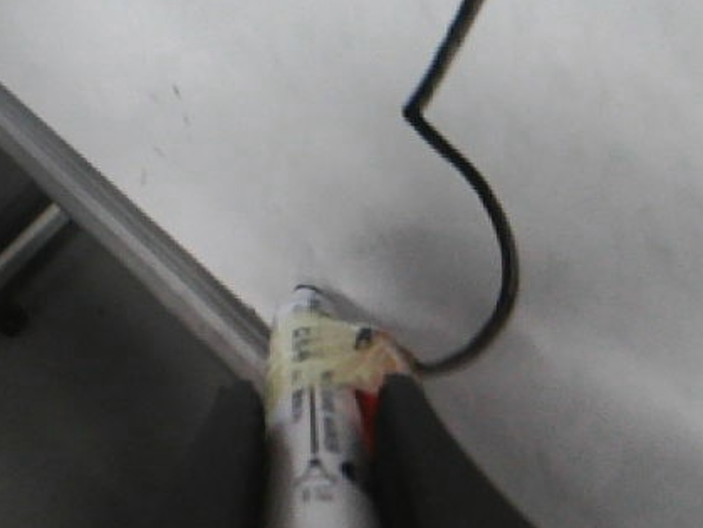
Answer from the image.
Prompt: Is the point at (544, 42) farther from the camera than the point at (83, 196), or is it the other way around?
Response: The point at (83, 196)

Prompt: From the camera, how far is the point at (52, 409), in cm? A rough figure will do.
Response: ~120 centimeters

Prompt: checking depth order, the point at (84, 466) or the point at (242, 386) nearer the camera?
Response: The point at (242, 386)

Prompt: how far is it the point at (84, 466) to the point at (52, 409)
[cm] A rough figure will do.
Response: ~10 centimeters

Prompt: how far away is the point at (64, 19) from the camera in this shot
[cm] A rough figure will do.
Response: ~22 centimeters

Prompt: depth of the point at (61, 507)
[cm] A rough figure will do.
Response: ~115 centimeters

